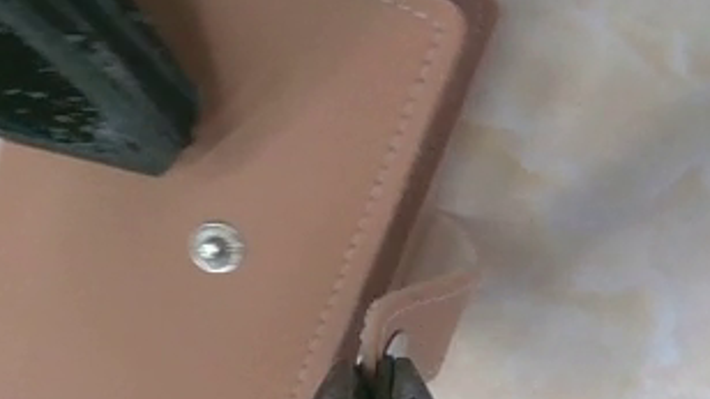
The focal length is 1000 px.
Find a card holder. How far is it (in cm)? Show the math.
Location: (146, 356)
Edges: (0, 150), (470, 254)
Apparent span = √((470 − 0)² + (254 − 150)²) = 481 px
Physical span ≈ 8.5 cm
Depth = focal length × physical span / apparent span = 1000 × 8.5 / 481 = 17.7 cm
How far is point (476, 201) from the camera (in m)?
0.186
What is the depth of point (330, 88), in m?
0.154
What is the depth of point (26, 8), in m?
0.120
